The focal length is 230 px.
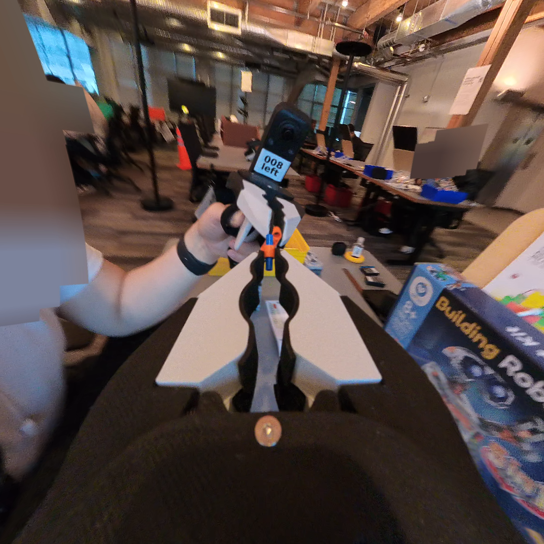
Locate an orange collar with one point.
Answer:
(267, 254)

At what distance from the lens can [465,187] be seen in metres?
2.251

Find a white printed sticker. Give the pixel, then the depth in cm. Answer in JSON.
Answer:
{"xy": [272, 166], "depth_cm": 28.8}

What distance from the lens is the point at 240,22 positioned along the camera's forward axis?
474.9cm

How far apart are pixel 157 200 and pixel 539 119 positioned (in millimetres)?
7656

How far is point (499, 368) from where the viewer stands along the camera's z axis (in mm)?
247

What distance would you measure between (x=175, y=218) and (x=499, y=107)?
255.37 inches

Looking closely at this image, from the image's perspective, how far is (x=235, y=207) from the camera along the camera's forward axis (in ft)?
0.759

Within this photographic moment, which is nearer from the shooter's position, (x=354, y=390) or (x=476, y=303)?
(x=354, y=390)

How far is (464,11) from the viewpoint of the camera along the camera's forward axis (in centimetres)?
302.6

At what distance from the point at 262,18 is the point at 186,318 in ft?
24.109

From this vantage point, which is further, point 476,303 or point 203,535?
point 476,303

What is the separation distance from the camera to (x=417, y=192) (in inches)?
89.94

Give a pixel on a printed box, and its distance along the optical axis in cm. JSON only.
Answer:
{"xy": [482, 368], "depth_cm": 26.4}

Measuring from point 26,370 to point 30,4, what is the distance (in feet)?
24.914

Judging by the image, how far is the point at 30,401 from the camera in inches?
10.69

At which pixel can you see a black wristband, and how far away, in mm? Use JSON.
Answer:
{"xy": [191, 259], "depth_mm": 334}

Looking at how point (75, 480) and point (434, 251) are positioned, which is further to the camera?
point (434, 251)

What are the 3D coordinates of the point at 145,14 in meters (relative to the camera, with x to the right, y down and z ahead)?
(-2.574, -5.261, 4.655)

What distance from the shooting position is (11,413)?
248mm

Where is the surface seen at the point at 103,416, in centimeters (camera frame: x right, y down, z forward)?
(-4.2, 3.6, 5.6)
